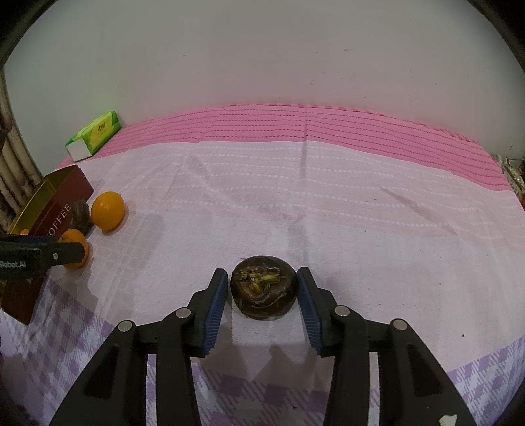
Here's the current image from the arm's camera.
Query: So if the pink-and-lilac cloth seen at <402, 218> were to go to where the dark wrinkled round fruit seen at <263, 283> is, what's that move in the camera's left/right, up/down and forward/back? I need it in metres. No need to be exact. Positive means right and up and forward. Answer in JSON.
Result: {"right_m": -0.12, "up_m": -0.04, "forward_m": -0.04}
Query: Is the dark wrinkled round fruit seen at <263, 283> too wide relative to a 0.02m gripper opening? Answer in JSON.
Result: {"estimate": true}
